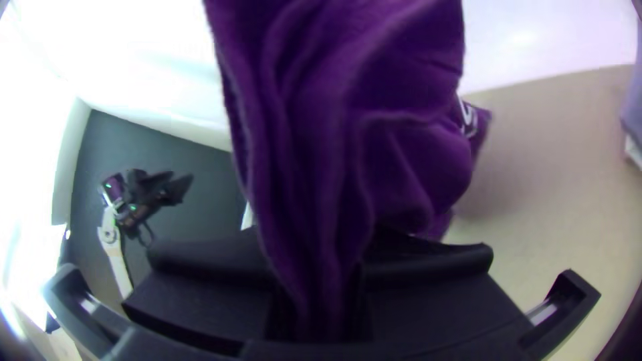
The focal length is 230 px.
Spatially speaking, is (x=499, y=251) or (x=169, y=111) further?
(x=169, y=111)

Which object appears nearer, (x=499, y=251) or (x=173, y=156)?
(x=499, y=251)

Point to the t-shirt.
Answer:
(335, 121)

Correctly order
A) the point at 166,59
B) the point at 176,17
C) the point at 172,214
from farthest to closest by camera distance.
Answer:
1. the point at 172,214
2. the point at 166,59
3. the point at 176,17

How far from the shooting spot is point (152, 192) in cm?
35.4

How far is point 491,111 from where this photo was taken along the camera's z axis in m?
0.268

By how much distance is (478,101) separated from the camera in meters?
0.289

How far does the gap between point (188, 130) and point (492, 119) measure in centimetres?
137.8

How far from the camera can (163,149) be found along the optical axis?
1344 millimetres

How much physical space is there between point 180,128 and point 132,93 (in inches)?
17.80

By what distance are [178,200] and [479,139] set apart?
55.1 centimetres

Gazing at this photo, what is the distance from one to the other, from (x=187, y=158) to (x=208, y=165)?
0.166 metres

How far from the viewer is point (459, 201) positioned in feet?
0.927

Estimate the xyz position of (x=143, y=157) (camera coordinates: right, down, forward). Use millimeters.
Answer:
(-1243, 29, 1251)

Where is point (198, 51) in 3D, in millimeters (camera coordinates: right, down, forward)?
(-297, -248, 460)

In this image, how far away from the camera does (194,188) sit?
144.1cm

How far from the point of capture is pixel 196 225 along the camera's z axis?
4.609 ft

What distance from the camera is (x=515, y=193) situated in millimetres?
213
